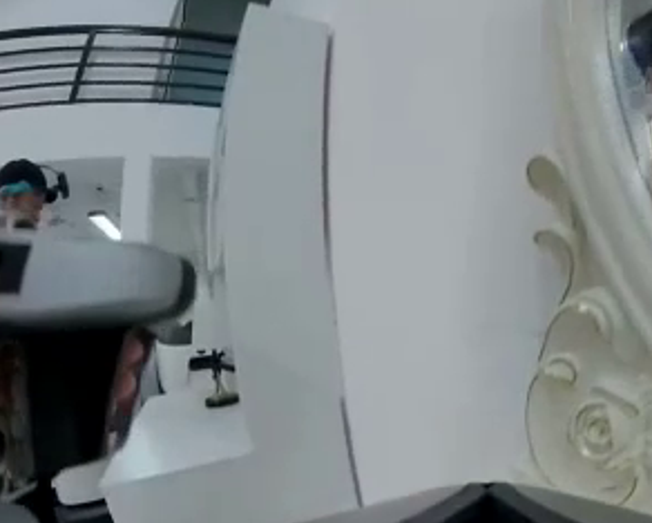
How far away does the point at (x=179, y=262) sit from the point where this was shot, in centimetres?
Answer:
14.2 cm
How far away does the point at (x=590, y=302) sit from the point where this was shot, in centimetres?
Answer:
18.9 cm
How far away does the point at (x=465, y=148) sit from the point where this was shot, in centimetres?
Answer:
39.8 cm
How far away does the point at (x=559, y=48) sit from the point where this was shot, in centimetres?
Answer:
21.5 cm
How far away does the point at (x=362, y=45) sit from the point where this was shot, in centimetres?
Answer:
75.3 cm
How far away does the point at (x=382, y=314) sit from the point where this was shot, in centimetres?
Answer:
63.2 cm
